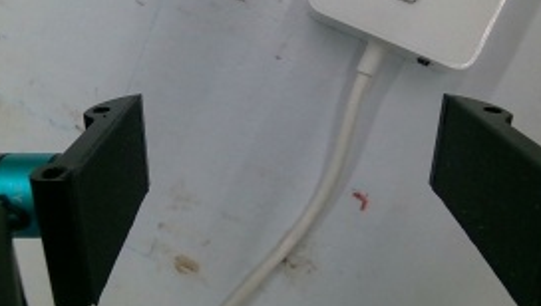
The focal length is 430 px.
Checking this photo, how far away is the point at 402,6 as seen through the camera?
7.94 inches

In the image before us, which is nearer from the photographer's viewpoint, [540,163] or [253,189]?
[540,163]

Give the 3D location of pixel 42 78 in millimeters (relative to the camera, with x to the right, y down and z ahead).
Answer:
(-142, -46, 259)

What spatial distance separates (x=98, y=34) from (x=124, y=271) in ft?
0.483

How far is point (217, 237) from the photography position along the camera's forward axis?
0.261 meters

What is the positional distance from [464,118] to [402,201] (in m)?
0.150

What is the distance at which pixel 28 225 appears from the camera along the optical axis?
79 mm

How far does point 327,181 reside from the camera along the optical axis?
24.1cm

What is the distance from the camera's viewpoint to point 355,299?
0.257 metres

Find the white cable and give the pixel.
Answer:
[309, 219]

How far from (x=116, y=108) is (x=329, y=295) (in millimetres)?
196

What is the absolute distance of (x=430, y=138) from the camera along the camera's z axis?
238 mm

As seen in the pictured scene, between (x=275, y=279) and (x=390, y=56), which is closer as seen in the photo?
(x=390, y=56)

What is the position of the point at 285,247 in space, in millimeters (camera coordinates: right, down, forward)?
(8, 54, 252)

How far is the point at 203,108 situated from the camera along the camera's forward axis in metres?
0.250

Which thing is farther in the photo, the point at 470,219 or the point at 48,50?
the point at 48,50

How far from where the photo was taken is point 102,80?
25.5 cm

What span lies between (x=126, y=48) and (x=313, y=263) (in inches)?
6.61
